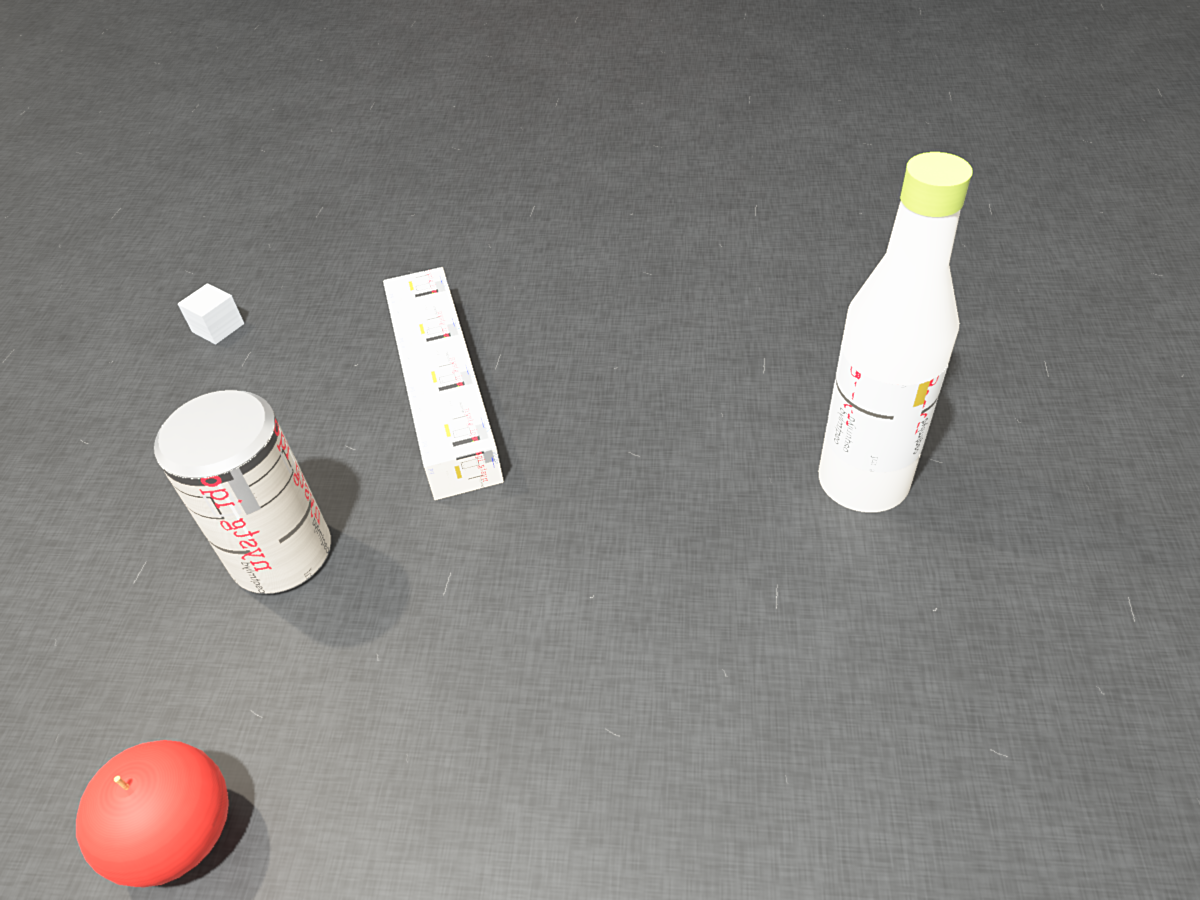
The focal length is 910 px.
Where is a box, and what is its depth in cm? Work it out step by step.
Location: (441, 386)
Edges: (408, 390), (473, 373)
Size in the image = √((473 − 408)² + (390 − 373)²) = 67 px
Physical size ≈ 4.7 cm
Distance = focal length × physical size ÷ size in the image = 910 × 4.7 ÷ 67 = 63.8 cm
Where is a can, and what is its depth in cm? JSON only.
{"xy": [244, 489], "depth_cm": 50.3}
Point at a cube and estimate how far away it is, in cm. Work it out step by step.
Location: (211, 313)
Edges: (196, 291), (226, 336)
Size in the image = √((226 − 196)² + (336 − 291)²) = 54 px
Physical size ≈ 4.2 cm
Distance = focal length × physical size ÷ size in the image = 910 × 4.2 ÷ 54 = 70.8 cm
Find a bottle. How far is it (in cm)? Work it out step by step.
Location: (897, 345)
Edges: (847, 315), (952, 347)
Size in the image = √((952 − 847)² + (347 − 315)²) = 110 px
Physical size ≈ 5.8 cm
Distance = focal length × physical size ÷ size in the image = 910 × 5.8 ÷ 110 = 48.0 cm
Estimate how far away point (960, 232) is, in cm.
78.4
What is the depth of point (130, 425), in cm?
68.6
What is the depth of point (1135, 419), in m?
0.631
